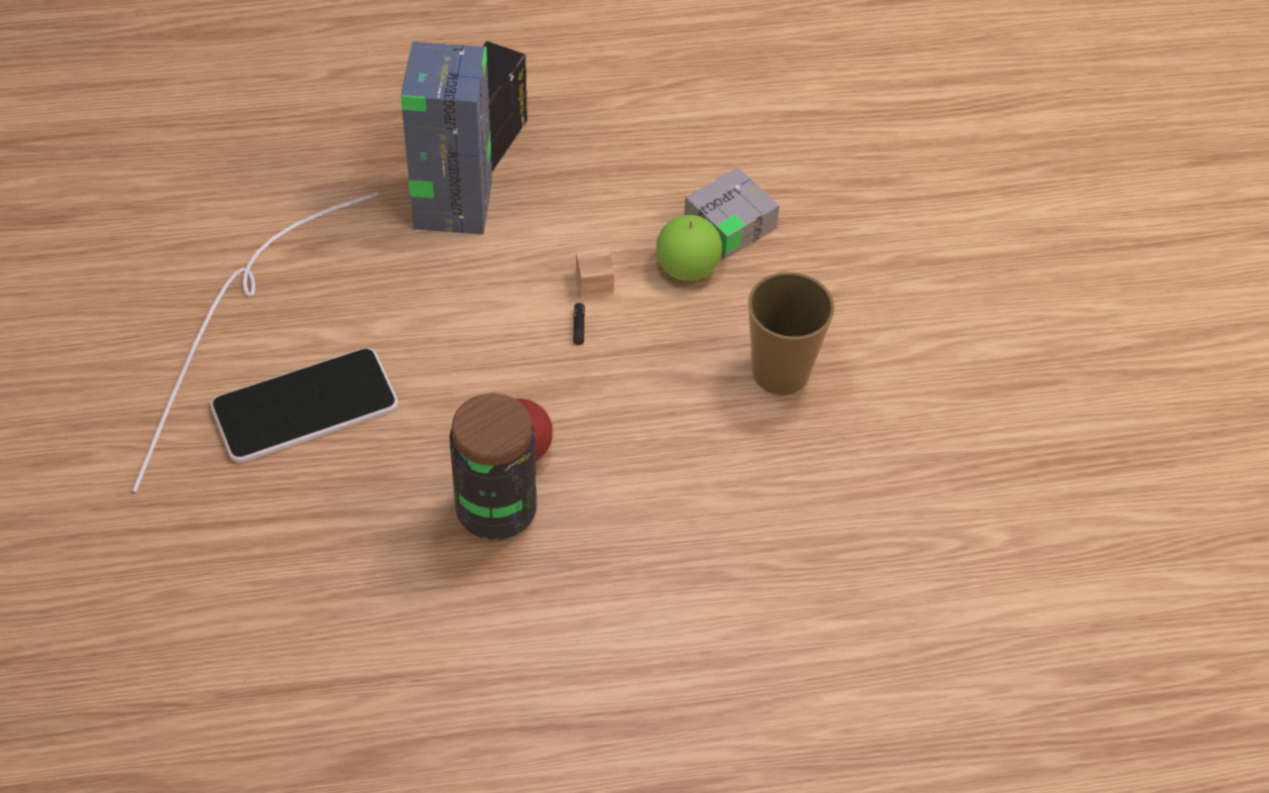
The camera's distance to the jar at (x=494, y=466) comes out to 155 centimetres.
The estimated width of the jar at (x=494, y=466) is 7 centimetres.
